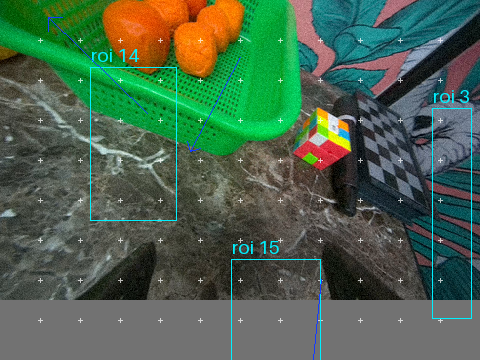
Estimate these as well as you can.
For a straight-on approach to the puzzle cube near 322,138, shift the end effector 115mm right and 2mm up.
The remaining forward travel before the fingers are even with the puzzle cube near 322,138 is 156mm.
